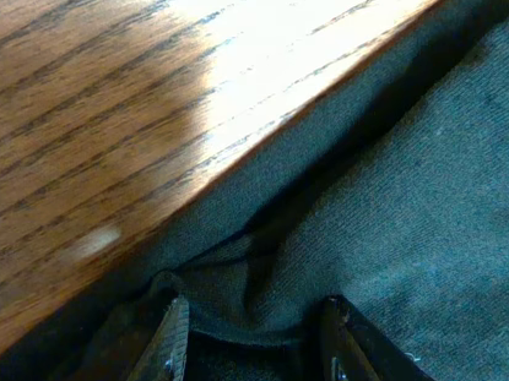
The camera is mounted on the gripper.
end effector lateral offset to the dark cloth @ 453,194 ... right by 2 inches
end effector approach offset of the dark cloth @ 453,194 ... 1 inch
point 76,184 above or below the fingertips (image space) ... above
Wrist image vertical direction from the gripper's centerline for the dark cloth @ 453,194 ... up
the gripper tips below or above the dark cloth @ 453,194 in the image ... below
